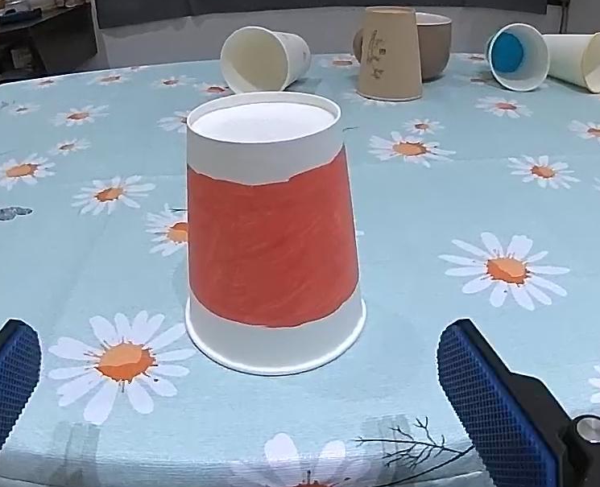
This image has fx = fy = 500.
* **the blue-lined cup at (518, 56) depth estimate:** 55 cm
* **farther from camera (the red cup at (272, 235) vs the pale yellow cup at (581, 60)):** The pale yellow cup
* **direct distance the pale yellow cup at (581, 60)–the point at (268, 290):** 52 cm
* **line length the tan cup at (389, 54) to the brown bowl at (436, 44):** 8 cm
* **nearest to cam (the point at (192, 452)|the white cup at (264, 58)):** The point at (192, 452)
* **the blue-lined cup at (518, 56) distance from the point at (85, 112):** 52 cm
